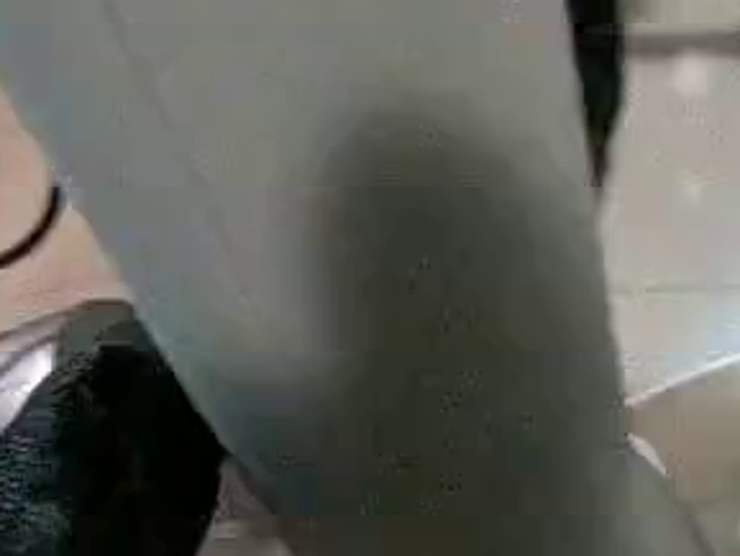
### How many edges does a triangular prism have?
Nine edges

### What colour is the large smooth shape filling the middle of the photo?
The large smooth shape is grey.

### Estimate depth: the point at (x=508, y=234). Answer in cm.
7.1 centimeters

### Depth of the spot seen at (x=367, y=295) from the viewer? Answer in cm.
7.1 centimeters

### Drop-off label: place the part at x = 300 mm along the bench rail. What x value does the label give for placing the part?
The label gives an x value of 300 mm.

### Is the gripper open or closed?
Can't tell, no clear jaws visible

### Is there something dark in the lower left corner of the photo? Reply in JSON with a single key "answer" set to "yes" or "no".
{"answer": "yes"}

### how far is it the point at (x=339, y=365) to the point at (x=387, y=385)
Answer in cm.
0.4 centimeters

